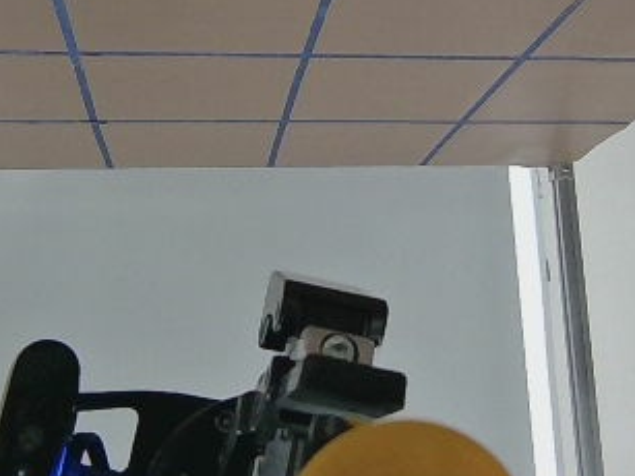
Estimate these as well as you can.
Query: From where this photo was taken, how far away is the spot at (449, 106) (m)? Roughly is fine. Reply in plain English.
Result: Roughly 1.2 m from the viewpoint.
Query: The spot at (578, 294) is how far from the camera (m)? Roughly is fine. Reply in plain English.
Result: It's roughly 1.6 m from the lens.
Query: Check whether the distance from the camera to the spot at (195, 474) is below 0.2 m. (Y/N)
Result: N
Query: Estimate, in the real 3D scene, the distance from the spot at (129, 90) to the spot at (627, 96). (in m) Roughly is fine. Reply in plain English.
Result: 0.6 m
Query: How far is the spot at (350, 123) from where the picture was taken (m)? Roughly is fine. Reply in plain English.
Result: About 1.3 m.
Query: How much further away from here is the spot at (85, 259) than the spot at (129, 90) (m)? Roughly is fine. Reply in plain English.
Result: 1.4 m, approximately.
Query: I want to know how far the spot at (627, 96) is from the camera. (in m) Roughly is fine. Reply in plain English.
Result: It's roughly 1.2 m from the lens.
